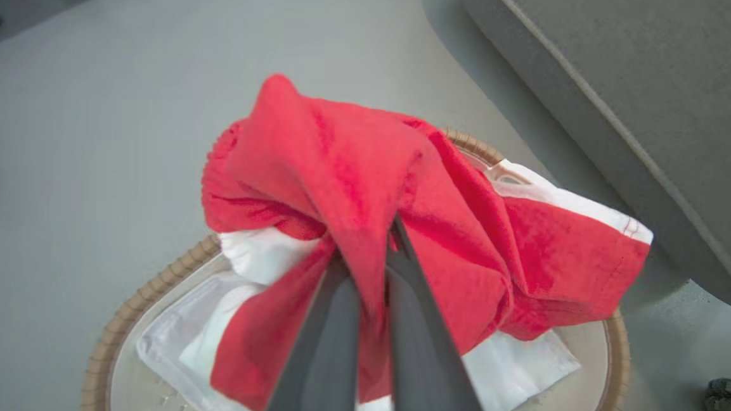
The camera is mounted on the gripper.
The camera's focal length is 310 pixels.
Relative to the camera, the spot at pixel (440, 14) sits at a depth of 0.428 meters.
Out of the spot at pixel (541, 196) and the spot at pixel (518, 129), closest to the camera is the spot at pixel (541, 196).
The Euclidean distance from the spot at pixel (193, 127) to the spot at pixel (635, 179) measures 0.478 meters.
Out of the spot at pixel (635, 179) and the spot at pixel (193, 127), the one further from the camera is the spot at pixel (193, 127).
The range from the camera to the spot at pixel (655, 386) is 0.346 meters.
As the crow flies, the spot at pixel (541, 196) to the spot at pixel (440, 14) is 0.354 meters.
